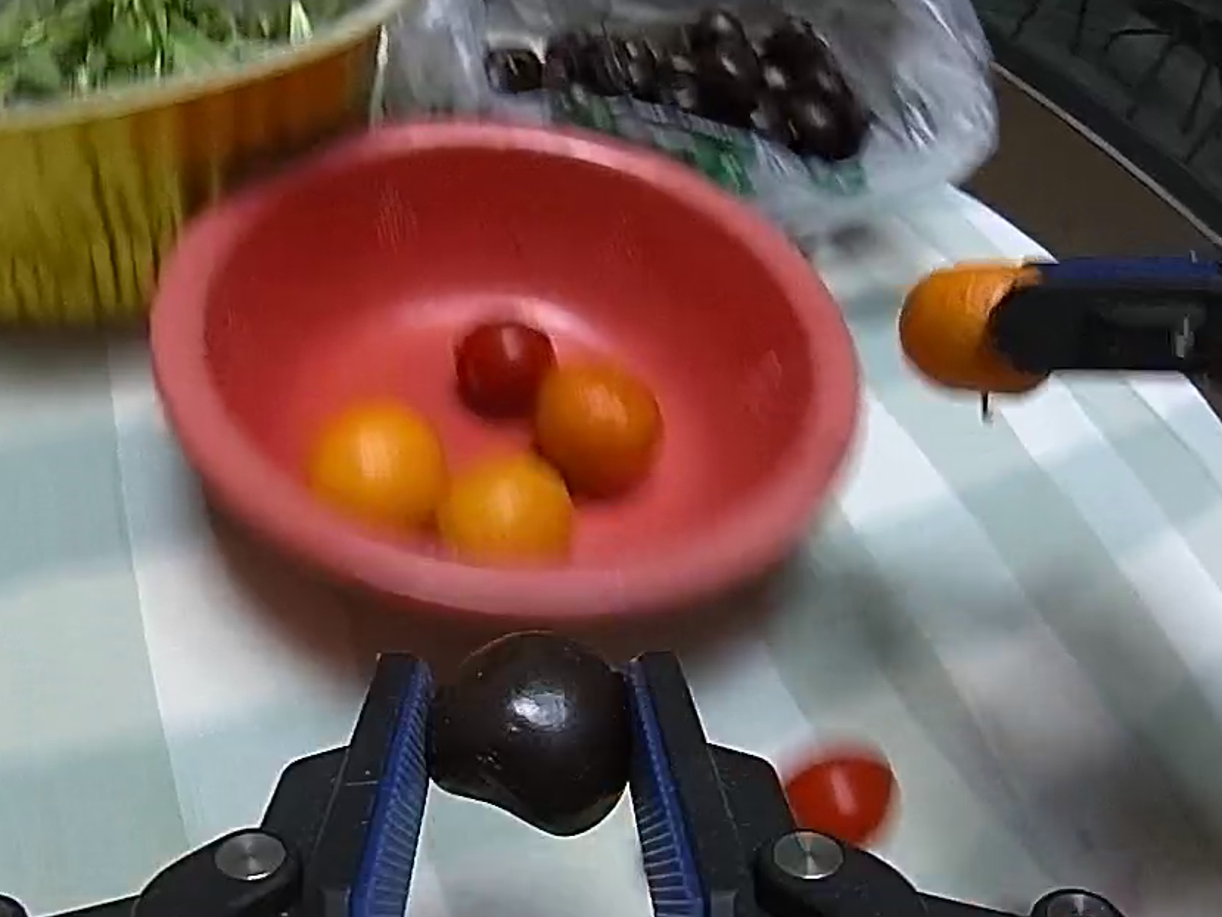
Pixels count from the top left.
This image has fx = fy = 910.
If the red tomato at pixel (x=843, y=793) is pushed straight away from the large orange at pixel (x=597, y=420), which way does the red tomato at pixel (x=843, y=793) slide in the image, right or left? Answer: Right
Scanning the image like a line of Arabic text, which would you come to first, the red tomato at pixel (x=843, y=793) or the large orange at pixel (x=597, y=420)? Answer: The red tomato
